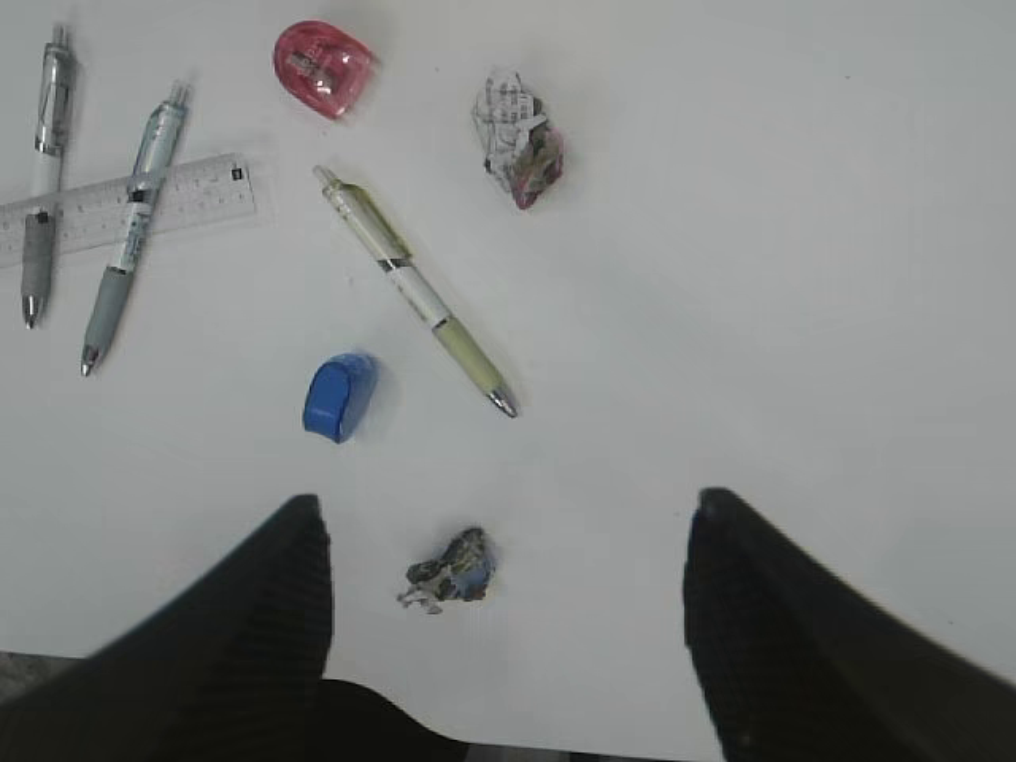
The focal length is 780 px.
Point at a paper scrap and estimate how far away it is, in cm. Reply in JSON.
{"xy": [450, 572], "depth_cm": 34.3}
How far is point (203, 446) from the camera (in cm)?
38.3
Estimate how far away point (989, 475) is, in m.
0.335
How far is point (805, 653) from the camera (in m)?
0.078
